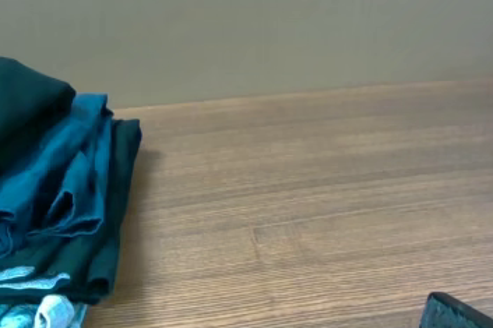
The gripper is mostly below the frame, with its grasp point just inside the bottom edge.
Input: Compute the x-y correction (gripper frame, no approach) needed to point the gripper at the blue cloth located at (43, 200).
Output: Left 4.3 inches and down 3.6 inches.
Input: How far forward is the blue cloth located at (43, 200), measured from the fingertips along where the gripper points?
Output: 7.5 inches.
